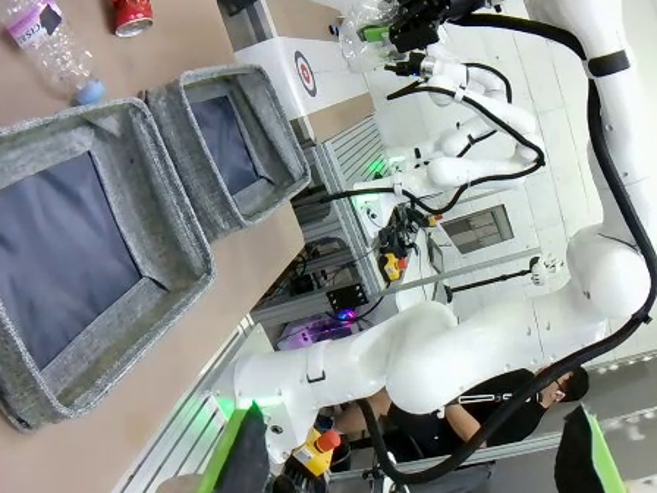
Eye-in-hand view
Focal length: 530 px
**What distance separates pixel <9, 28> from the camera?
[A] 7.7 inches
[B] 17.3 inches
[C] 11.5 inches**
[B] 17.3 inches

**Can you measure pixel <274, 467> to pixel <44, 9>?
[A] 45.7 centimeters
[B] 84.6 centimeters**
[B] 84.6 centimeters

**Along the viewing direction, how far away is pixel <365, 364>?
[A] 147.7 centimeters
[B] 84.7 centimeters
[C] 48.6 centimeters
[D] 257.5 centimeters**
[B] 84.7 centimeters

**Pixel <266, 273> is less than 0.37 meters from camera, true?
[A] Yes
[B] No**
[B] No

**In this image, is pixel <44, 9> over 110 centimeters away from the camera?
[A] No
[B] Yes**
[A] No

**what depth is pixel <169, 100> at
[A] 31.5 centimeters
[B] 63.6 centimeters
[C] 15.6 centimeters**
[B] 63.6 centimeters

